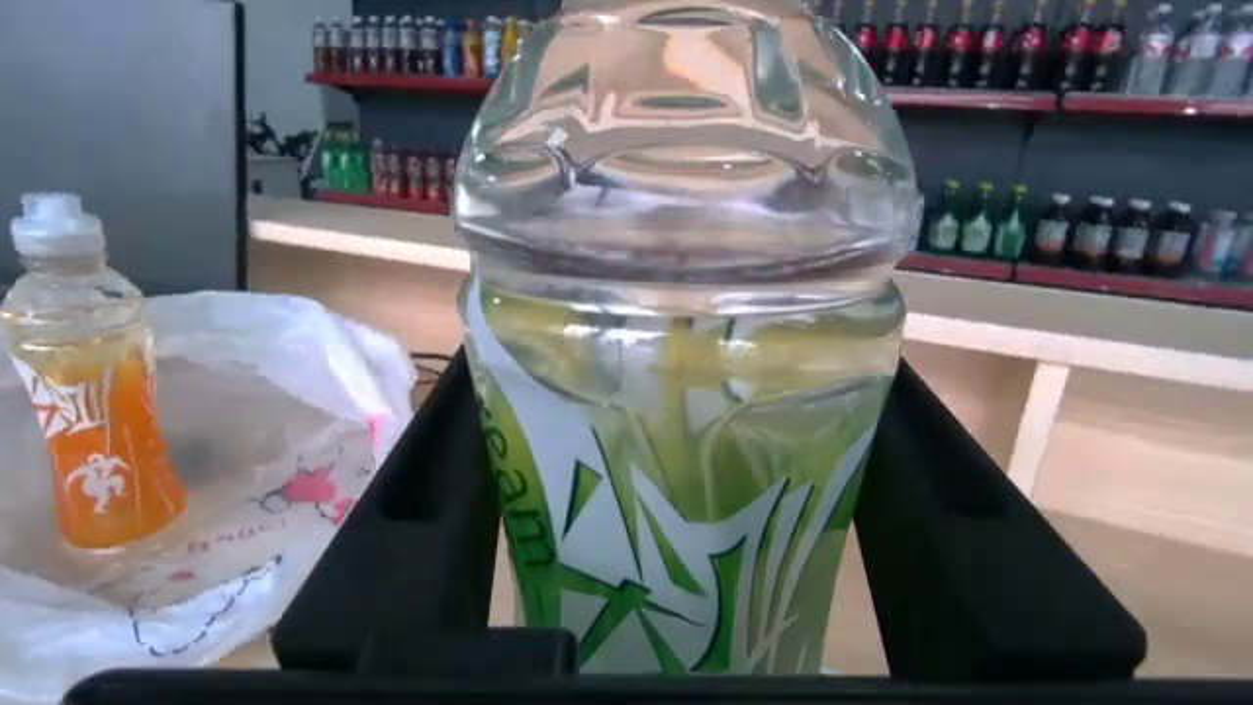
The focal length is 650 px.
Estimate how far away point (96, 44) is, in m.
0.61
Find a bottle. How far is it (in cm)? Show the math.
Position in the image: (71, 310)
Opposite edges: (41, 194), (133, 539)
Size in the image = √((133 − 41)² + (539 − 194)²) = 357 px
Actual size ≈ 21.3 cm
Depth = focal length × actual size ÷ size in the image = 650 × 21.3 ÷ 357 = 38.8 cm
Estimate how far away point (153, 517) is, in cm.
41.8
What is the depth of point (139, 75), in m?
0.61
